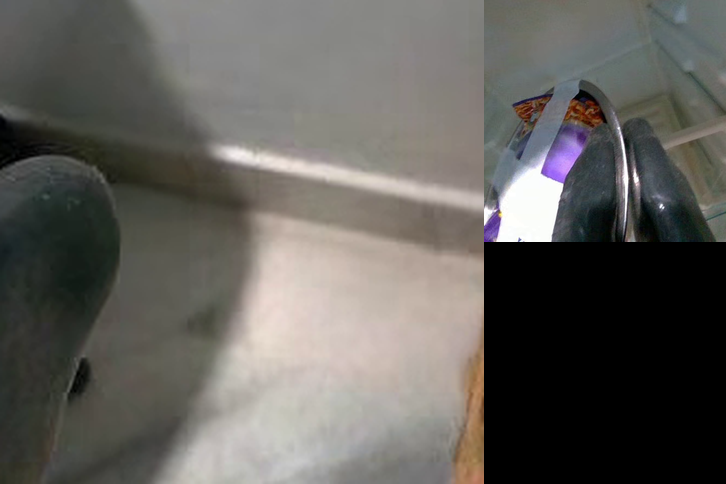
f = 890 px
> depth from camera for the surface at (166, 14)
33.7 inches
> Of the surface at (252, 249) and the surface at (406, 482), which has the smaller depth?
The surface at (406, 482)
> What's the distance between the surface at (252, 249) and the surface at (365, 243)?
5.0 inches
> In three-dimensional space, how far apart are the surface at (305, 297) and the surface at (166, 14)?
13.1 inches
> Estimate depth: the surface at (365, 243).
39.3 inches
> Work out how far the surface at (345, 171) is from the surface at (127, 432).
13.5 inches
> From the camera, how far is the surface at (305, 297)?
38.1 inches
